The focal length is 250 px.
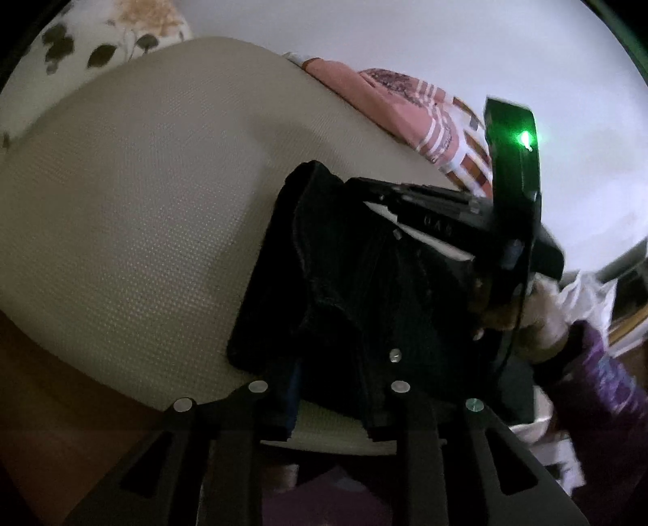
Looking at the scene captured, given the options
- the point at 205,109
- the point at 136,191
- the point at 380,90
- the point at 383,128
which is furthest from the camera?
the point at 383,128

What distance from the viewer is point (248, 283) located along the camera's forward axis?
16.1 centimetres

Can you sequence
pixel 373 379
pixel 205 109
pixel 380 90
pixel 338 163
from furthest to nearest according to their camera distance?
1. pixel 380 90
2. pixel 338 163
3. pixel 205 109
4. pixel 373 379

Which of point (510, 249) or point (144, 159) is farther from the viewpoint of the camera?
point (144, 159)

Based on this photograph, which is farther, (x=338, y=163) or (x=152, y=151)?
(x=338, y=163)

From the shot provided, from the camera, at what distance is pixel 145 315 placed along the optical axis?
0.12 metres

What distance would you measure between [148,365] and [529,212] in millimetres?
234

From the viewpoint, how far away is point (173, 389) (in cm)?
10.9

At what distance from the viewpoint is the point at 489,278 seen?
15.3 cm

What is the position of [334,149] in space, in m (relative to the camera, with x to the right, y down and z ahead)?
(0.012, -0.156, 0.287)

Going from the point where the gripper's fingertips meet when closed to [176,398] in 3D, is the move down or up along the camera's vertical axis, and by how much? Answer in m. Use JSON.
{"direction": "down", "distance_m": 0.035}

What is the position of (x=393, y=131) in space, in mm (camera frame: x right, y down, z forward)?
(132, -274, 412)

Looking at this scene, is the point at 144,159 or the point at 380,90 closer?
the point at 144,159

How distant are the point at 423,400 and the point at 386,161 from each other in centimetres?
36.3

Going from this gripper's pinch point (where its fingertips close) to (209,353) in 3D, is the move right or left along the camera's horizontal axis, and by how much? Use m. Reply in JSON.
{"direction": "left", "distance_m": 0.067}

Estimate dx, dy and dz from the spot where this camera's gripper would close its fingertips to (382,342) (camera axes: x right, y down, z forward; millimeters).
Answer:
(40, 13, 32)

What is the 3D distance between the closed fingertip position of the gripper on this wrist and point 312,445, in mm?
80

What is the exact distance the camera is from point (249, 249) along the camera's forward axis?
0.17 m

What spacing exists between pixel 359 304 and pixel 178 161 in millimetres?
183

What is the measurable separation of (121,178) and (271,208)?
131 mm

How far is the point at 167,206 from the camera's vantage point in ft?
0.49

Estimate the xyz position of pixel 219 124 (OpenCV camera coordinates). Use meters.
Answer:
(-0.108, -0.153, 0.206)

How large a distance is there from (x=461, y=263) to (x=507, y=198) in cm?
20.1

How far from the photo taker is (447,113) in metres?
0.44

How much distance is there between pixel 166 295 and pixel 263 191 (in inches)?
4.68

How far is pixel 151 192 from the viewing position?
0.14 meters

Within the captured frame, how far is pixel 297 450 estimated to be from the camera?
0.431 ft
